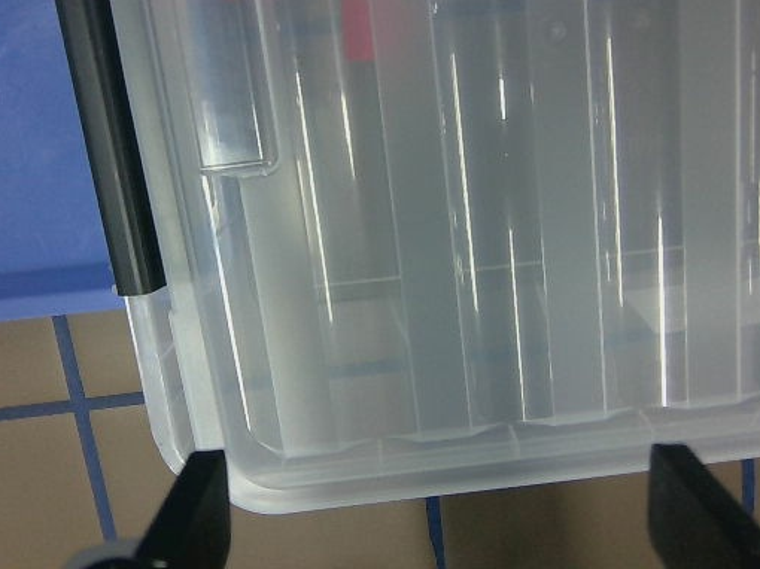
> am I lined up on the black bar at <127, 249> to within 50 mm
no
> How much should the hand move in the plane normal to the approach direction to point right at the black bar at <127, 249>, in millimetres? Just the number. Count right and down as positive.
(-114, -30)
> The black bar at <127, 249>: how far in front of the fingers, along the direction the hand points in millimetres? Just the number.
118
